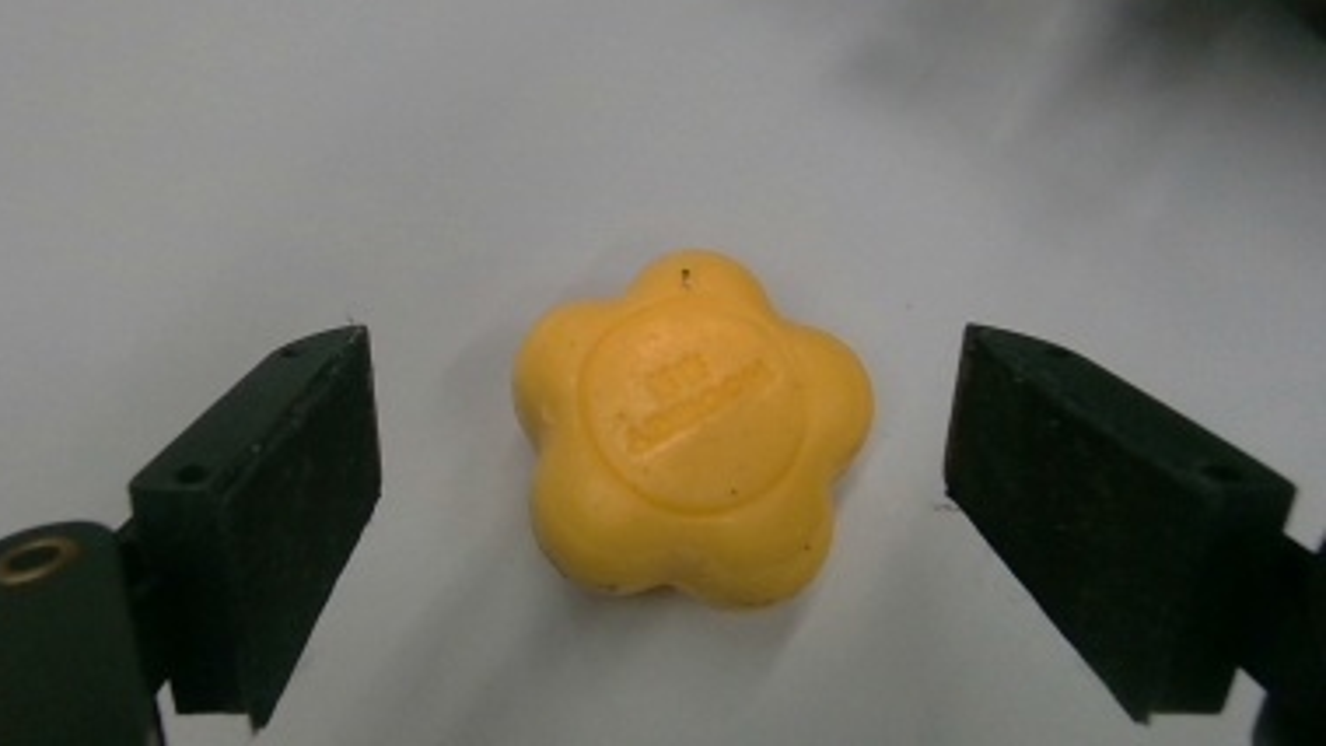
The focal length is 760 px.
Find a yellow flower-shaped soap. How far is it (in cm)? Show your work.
Position in the image: (694, 404)
Endpoints: (694, 253), (694, 593)
Apparent span = 593 − 253 = 340 px
Physical span ≈ 6.0 cm
Distance from the camera = focal length × physical span / apparent span = 760 × 6.0 / 340 = 13.4 cm
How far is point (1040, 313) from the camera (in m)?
0.17
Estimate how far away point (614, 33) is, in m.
0.21
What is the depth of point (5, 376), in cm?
16.9
